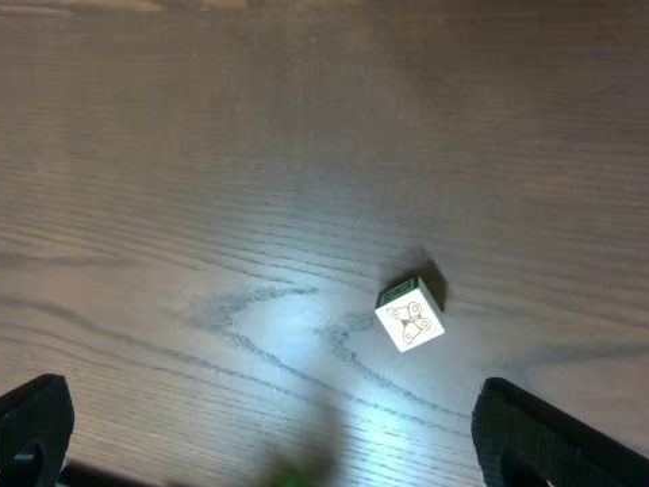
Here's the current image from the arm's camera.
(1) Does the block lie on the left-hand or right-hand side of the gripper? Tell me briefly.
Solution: Looks like right.
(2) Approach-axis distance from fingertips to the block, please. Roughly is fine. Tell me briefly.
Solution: About 143 millimeters along the axis.
